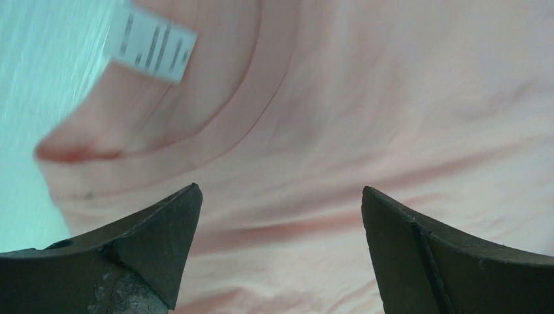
Prompt: How much farther forward along the gripper's axis is the salmon-pink t-shirt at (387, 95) than the fingertips? No need to be exact. Tell me briefly.
Response: I'd say 3in.

Prompt: How much farther forward along the gripper's axis is the neck label than the fingertips? No need to be exact. Tell me briefly.
Response: I'd say 2in.

Prompt: Find the left/right offset of the salmon-pink t-shirt relative to the tips of the gripper. No need to be exact. Tell me briefly.
Response: Looks like 3in to the right.

Prompt: Looking down from my wrist, is the neck label off to my left?
Response: yes

